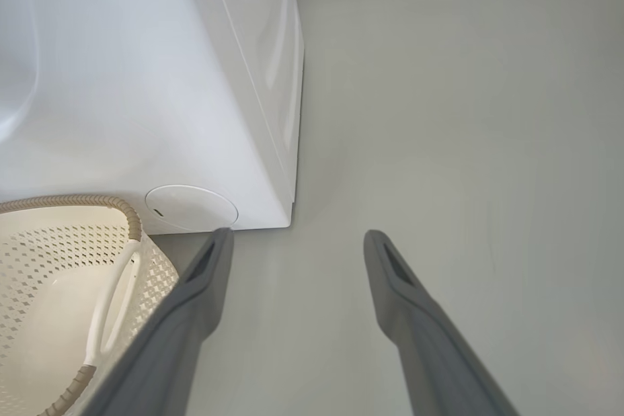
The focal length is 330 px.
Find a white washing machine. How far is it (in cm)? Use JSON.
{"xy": [126, 78], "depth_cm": 22.8}
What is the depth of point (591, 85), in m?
0.437
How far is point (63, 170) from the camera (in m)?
0.322
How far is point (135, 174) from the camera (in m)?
0.322
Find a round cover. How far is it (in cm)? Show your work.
Location: (192, 208)
Edges: (148, 208), (235, 208)
Size in the image = 235 - 148 = 87 px
True size ~ 10.3 cm
Depth = focal length * true size / size in the image = 330 * 10.3 / 87 = 39.1 cm
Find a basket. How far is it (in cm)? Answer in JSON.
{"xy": [126, 212], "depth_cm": 31.9}
